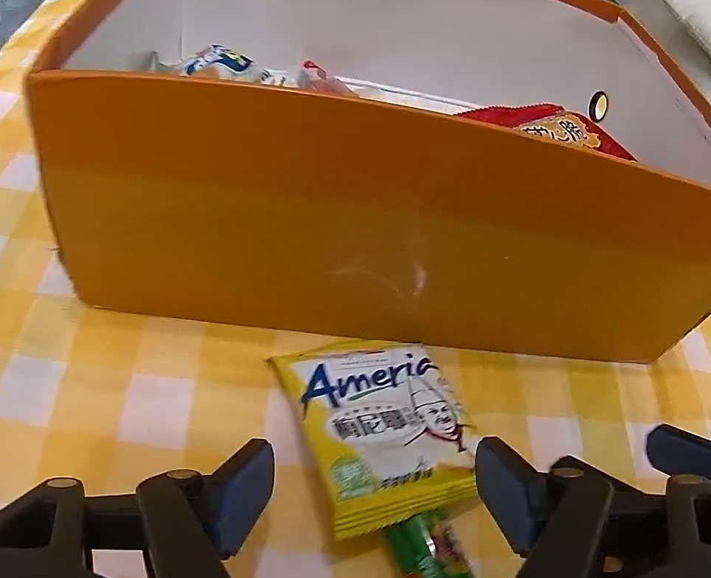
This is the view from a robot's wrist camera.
<question>Estimate the camera's range to the spot at pixel (37,466).</question>
<answer>172mm.</answer>
<question>how far the checked bench at (4,358) from the open orange cardboard box at (372,240)</question>
<answer>158mm.</answer>
<question>Which is nearer to the camera, would you say: the spot at pixel (287,77) or the checked bench at (4,358)?</question>
<answer>The checked bench at (4,358).</answer>
<question>What's the additional depth of the flat yellow foil snack packet at (382,442) compared with the spot at pixel (626,543)?</question>
<answer>96mm.</answer>
<question>Checking: how far is the spot at pixel (37,466) from the flat yellow foil snack packet at (382,442)?</question>
<answer>128mm.</answer>
